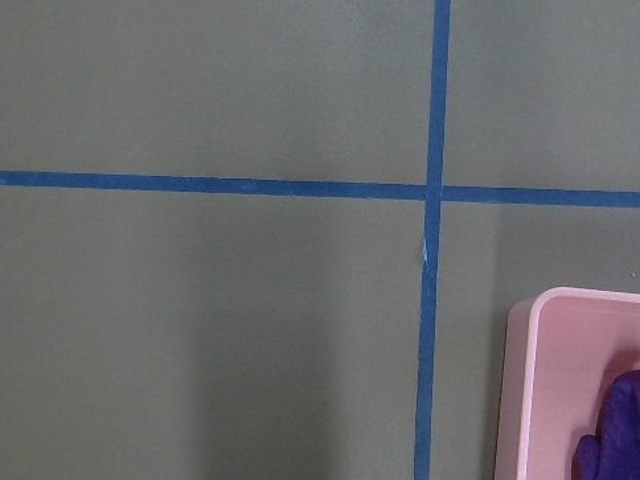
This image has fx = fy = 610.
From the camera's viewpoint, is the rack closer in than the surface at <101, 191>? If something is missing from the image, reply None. None
whether the pink tray is farther from the viewer than the surface at <481, 303>
If something is missing from the image, reply None. no
Tell me the distance between the camera and the surface at <150, 142>. (in cm) 41.8 centimeters
Distance of the surface at <512, 284> from the lens in cm? 38.4 centimeters
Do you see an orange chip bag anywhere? no
